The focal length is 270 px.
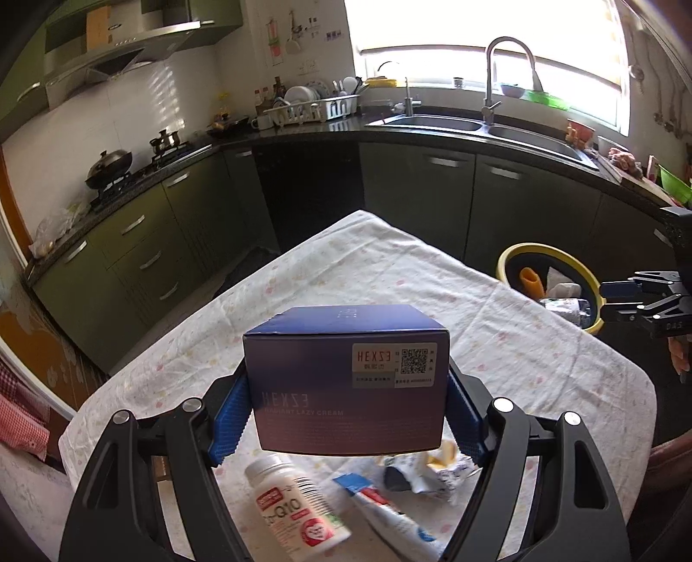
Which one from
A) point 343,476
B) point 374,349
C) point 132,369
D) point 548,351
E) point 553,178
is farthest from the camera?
point 553,178

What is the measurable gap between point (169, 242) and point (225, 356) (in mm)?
1197

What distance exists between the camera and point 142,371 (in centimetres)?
23.4

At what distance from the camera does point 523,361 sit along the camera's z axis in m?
0.220

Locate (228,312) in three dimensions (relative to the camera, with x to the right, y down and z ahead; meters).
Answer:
(-0.136, 0.032, 0.294)

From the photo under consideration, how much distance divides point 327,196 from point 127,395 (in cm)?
99.2

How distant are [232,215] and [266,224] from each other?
0.224 m

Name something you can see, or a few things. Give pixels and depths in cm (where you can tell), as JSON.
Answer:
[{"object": "crumpled foil wrapper", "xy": [424, 471], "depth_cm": 14.9}, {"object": "squeezed tube", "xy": [389, 515]}, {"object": "white supplement bottle", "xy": [299, 506], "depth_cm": 12.4}, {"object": "purple cream box", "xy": [346, 381], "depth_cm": 9.0}, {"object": "flowered tablecloth", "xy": [372, 277], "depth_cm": 34.2}]

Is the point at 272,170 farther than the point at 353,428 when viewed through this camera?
Yes

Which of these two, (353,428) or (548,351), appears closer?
(353,428)

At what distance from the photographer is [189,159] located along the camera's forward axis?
1.086 meters

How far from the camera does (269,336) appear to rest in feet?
0.305

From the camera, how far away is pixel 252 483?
13.9 cm

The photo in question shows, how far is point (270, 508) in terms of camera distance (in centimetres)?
12.3

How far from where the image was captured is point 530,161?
0.525 m

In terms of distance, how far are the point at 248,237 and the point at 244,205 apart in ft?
0.726

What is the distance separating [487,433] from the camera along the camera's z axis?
0.206 feet

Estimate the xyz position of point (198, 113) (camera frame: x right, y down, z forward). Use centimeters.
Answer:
(-102.7, -121.9, 139.5)
